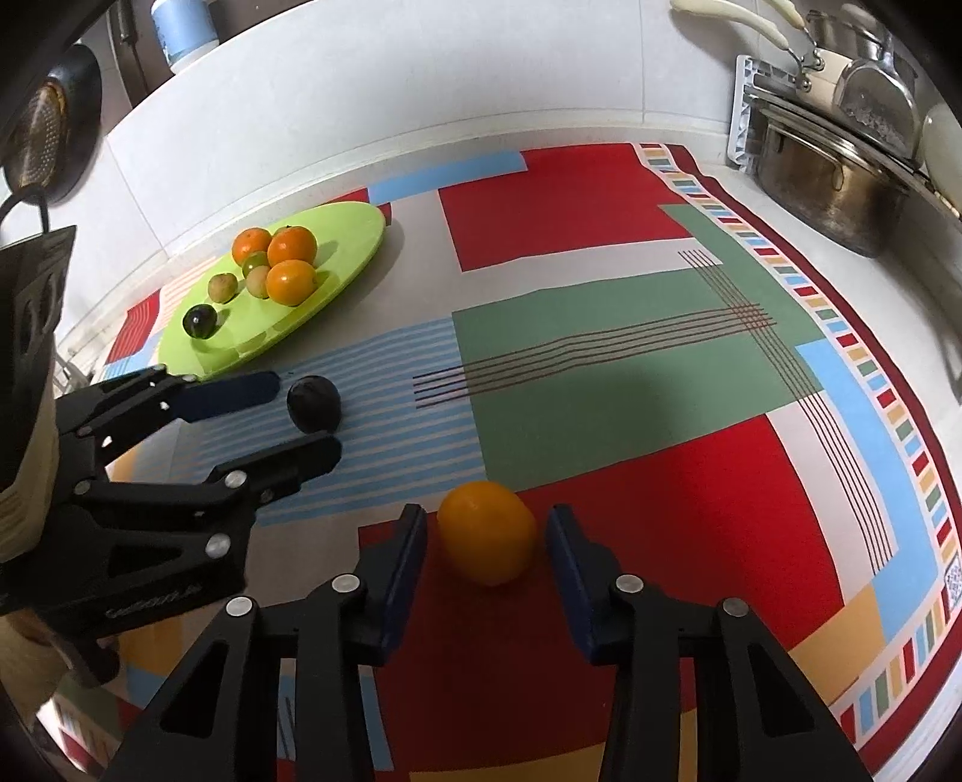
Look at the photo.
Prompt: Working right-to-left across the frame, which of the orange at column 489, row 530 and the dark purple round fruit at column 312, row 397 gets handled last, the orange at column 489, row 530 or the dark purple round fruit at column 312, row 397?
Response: The dark purple round fruit.

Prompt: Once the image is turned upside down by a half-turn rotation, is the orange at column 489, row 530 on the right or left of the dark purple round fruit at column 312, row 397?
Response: Left.

